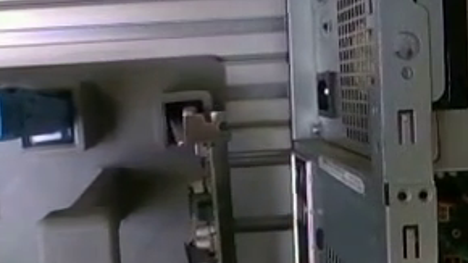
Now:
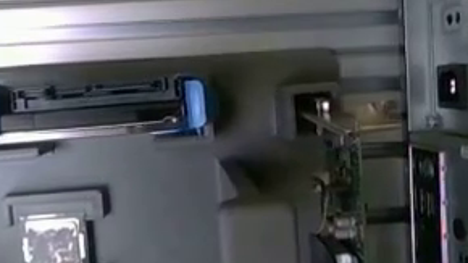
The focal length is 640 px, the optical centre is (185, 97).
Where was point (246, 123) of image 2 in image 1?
[128, 131]
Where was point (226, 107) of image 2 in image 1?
[110, 115]
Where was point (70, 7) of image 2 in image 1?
out of view
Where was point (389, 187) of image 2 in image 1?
[276, 196]
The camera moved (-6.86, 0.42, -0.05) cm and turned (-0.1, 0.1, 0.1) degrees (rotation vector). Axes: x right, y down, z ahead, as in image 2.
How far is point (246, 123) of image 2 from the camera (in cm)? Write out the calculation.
Same point in image 1: (128, 131)
Lens distortion: small
Corrected for the turn = (128, 131) rotated by (0.1, -0.1, -0.1) degrees = (127, 130)
Parallax in x = 127 − 246 = -119 px
Pixels from centre = 127 − 185 = -58 px
Depth = (focal length × move right − pixels from centre × move ahead) / parallax = (640 × (-6.86) − (-58) × (-0.05)) / (-119) = (-4390.4 − 2.9) / (-119) = -4393.3 / (-119) = 36.9 cm
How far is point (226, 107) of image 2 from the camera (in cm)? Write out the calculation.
Same point in image 1: (110, 115)
Lens distortion: small
Corrected for the turn = (110, 115) rotated by (0.1, -0.1, -0.1) degrees = (109, 114)
Parallax in x = 109 − 226 = -117 px
Pixels from centre = 109 − 185 = -76 px
Depth = (focal length × move right − pixels from centre × move ahead) / parallax = (640 × (-6.86) − (-76) × (-0.05)) / (-117) = (-4390.4 − 3.8) / (-117) = -4394.2 / (-117) = 37.6 cm
